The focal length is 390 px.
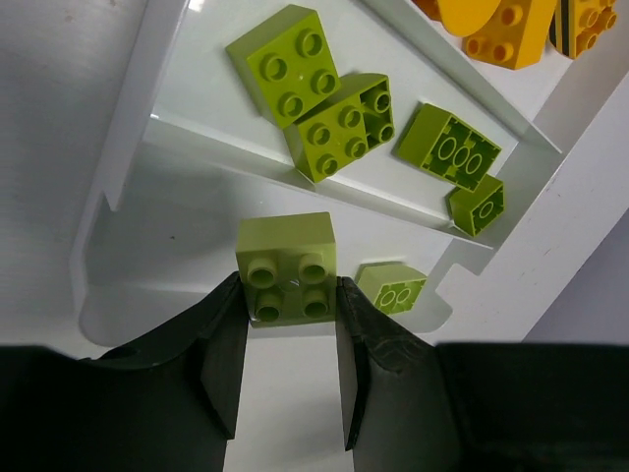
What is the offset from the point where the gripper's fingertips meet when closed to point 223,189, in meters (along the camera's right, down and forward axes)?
(-0.033, -0.040, 0.028)

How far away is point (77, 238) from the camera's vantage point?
153mm

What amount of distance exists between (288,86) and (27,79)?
0.280 feet

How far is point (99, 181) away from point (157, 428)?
10.9cm

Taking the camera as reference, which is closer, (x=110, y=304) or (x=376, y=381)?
(x=376, y=381)

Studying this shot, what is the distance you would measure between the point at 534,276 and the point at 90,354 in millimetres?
485

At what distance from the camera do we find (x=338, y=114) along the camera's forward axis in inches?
6.48

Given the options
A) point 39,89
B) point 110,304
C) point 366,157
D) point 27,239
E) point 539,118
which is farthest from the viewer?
point 539,118

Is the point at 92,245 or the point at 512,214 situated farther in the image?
the point at 512,214

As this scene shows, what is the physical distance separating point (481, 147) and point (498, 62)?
0.05 metres

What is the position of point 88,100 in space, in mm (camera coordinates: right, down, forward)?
(-76, -48, 132)

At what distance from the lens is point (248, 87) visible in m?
0.15

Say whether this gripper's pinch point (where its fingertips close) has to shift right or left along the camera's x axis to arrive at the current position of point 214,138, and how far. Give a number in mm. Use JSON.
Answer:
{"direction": "left", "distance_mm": 33}

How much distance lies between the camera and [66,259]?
158 mm

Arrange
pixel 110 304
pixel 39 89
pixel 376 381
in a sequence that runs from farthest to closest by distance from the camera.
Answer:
pixel 110 304 > pixel 39 89 > pixel 376 381

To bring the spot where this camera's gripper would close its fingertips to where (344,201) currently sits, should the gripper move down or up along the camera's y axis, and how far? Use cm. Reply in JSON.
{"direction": "up", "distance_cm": 3.5}

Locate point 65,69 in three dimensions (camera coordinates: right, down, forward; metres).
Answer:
(-0.079, -0.055, 0.124)

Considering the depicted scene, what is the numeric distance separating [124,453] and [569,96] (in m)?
0.32

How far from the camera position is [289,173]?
0.574ft

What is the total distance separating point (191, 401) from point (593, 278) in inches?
27.79

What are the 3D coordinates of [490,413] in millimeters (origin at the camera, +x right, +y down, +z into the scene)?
(15, 14, 32)

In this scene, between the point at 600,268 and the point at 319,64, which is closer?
the point at 319,64

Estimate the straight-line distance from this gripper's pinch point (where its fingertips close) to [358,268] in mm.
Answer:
124

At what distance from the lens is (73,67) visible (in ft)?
0.41

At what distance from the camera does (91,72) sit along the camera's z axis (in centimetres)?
12.8

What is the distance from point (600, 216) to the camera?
488 millimetres

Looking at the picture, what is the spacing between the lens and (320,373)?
1.059 feet
